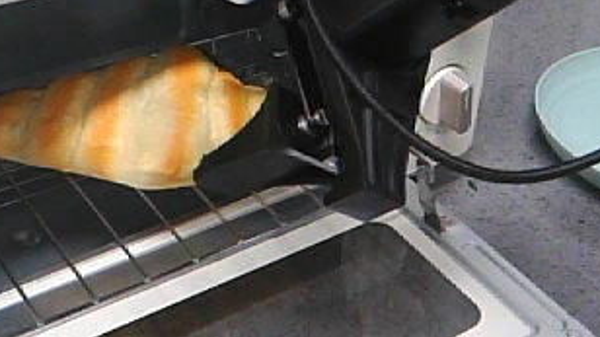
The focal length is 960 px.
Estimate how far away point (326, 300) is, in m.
0.503
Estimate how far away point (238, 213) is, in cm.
49.1
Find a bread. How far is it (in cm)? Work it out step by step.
Position in the image: (137, 123)
Edges: (108, 68), (139, 185)
Size in the image = √((139 − 108)² + (185 − 68)²) = 121 px
True size ≈ 5.7 cm
Distance from the camera = focal length × true size ÷ size in the image = 960 × 5.7 ÷ 121 = 45.2 cm
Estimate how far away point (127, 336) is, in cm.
47.0
